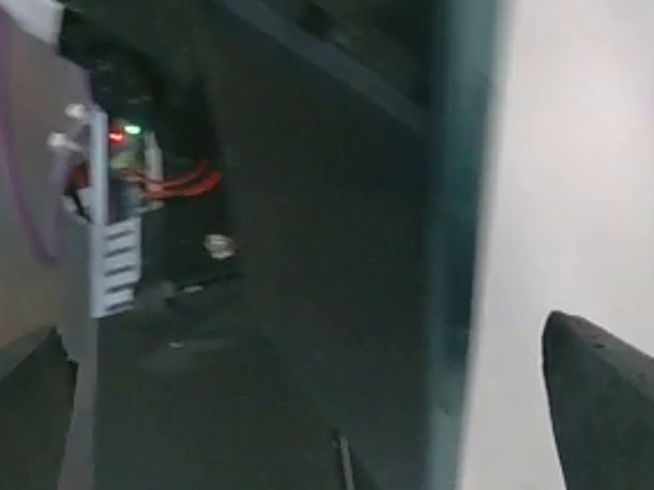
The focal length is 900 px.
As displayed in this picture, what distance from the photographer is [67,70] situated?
23.62 inches

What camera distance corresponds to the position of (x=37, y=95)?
59.8 centimetres

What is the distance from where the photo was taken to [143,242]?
50.8 centimetres

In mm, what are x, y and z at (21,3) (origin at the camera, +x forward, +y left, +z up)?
(395, 136, 107)

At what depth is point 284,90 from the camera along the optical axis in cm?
12.6

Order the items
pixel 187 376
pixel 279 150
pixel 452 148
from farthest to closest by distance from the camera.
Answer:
1. pixel 187 376
2. pixel 279 150
3. pixel 452 148

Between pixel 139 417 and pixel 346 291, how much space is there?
0.346 meters

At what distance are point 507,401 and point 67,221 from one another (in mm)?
284

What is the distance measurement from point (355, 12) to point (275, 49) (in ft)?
0.059

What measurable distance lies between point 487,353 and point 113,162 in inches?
10.26

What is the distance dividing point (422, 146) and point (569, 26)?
0.423 m

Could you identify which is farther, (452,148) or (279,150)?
(279,150)

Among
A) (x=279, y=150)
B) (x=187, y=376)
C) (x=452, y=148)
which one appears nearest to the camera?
(x=452, y=148)

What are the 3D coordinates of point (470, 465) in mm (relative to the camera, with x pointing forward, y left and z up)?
(403, -64, -99)

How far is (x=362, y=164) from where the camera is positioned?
0.115m

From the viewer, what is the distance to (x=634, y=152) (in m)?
0.446

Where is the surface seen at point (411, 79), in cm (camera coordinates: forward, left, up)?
(10.1, -0.9, 1.9)

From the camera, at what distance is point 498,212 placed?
0.454 metres

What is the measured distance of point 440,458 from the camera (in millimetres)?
146

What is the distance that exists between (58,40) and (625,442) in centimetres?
35.6

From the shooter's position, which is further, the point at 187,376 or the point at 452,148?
the point at 187,376

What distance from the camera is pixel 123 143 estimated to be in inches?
21.70
